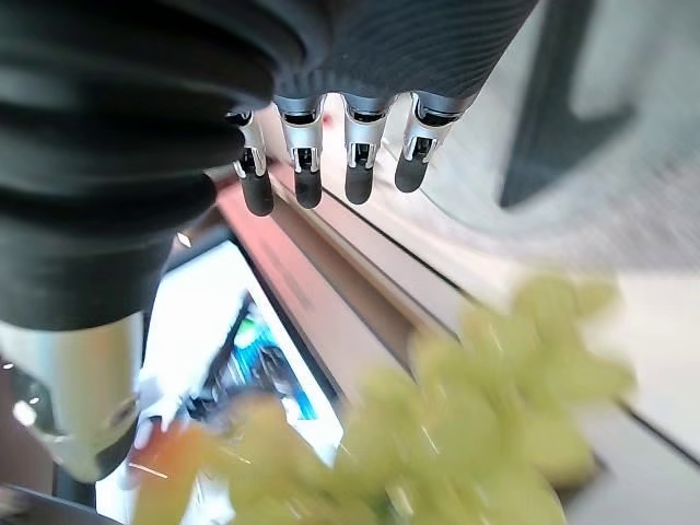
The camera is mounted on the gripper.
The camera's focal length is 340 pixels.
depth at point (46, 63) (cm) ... 3.5
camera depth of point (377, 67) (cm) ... 7.0
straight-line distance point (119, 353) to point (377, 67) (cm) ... 7.6
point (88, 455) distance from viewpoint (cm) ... 11.8
